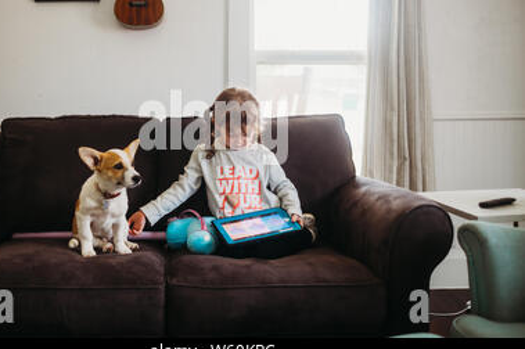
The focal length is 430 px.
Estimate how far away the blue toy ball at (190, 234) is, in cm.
155.6
